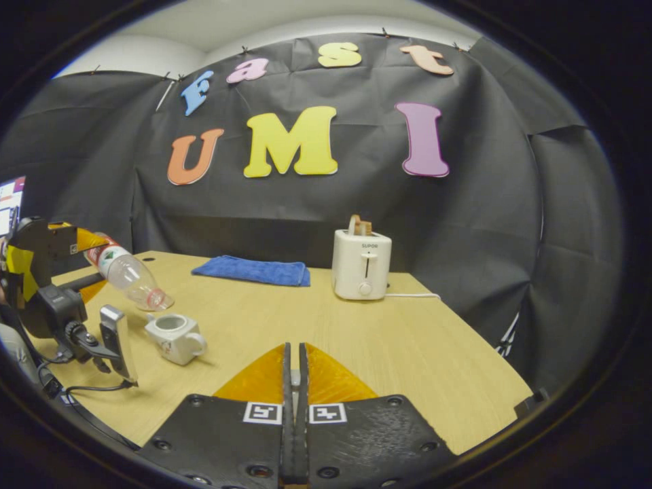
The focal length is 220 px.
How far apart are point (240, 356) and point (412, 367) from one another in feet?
0.808

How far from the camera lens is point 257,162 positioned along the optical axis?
74.6 cm

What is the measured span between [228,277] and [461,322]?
63.5 cm

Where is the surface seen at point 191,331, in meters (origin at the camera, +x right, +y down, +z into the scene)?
(-0.166, 0.126, 0.214)

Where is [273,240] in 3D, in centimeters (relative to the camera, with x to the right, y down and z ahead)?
(-18.9, -1.6, 76.2)

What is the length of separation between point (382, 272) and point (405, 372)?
282mm

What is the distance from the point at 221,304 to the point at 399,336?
369 mm

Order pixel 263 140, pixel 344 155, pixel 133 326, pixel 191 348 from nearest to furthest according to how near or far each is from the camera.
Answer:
pixel 191 348 → pixel 133 326 → pixel 344 155 → pixel 263 140

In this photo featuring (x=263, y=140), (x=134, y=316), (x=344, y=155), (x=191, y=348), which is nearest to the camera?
(x=191, y=348)

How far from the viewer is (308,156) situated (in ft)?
2.284

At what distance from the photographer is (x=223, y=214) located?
77.6 cm

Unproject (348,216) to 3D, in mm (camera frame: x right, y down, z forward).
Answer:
(73, -103, 696)

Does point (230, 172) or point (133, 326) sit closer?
point (133, 326)

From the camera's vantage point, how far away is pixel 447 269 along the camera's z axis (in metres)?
0.648

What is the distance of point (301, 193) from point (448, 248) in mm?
543

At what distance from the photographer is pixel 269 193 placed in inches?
29.31

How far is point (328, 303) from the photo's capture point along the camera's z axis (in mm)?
483

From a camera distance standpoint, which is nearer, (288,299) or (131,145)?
(288,299)

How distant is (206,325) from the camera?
319 mm

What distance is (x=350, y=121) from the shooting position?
0.635 metres

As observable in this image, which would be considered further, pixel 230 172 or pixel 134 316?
pixel 230 172

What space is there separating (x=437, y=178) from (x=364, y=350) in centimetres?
59.1

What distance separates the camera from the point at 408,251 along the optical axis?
696 millimetres
